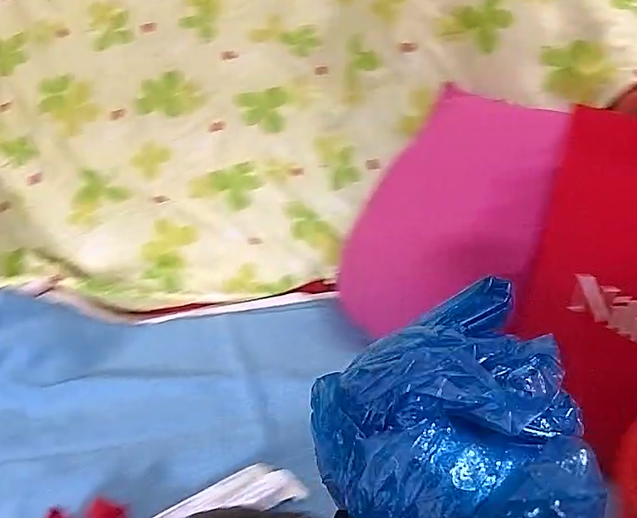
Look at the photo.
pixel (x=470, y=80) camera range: 75.6 centimetres.
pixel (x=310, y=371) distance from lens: 59.4 centimetres.
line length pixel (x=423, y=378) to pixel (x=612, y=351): 34.7 centimetres.
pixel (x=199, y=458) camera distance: 43.8 centimetres.
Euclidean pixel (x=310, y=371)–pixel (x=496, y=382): 51.3 centimetres.
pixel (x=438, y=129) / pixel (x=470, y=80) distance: 14.9 centimetres.
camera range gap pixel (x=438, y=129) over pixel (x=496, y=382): 58.3 centimetres.
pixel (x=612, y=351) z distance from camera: 36.5 centimetres.
